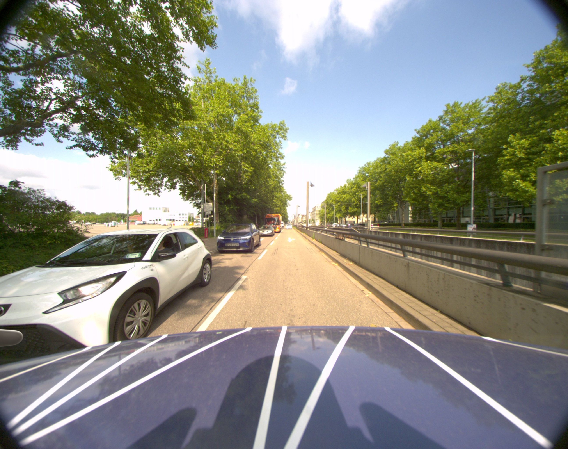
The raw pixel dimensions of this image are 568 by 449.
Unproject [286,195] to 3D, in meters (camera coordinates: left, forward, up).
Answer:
(-0.38, 56.71, 9.02)

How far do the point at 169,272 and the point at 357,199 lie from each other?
190ft

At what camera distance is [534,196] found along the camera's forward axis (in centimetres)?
1420

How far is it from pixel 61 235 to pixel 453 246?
19.4m

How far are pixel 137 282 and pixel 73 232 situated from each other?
325 inches

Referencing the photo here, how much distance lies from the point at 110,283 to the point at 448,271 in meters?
4.58

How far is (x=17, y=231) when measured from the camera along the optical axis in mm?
6410

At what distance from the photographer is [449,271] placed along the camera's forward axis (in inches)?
116

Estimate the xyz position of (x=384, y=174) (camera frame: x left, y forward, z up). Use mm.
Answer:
(-20990, 42081, 11014)

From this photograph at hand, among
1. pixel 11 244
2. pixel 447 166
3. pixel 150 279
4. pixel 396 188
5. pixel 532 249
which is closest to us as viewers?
pixel 150 279

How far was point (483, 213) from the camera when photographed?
1845 cm

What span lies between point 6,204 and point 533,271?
18834 mm

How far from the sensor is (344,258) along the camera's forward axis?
26.1 ft

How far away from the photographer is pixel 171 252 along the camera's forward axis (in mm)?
3969

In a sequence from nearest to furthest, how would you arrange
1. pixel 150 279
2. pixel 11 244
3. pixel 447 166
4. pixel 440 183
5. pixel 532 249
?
1. pixel 150 279
2. pixel 11 244
3. pixel 532 249
4. pixel 447 166
5. pixel 440 183

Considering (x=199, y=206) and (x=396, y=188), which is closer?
(x=199, y=206)

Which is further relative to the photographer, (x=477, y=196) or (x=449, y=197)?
(x=449, y=197)

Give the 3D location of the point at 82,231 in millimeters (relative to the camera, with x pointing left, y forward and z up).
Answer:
(8509, 8371, -198)

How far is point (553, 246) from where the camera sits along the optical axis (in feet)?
25.3

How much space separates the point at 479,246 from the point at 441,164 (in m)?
18.8

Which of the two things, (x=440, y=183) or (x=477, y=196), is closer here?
(x=477, y=196)

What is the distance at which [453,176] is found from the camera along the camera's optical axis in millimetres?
24310

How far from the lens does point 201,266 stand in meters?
4.80
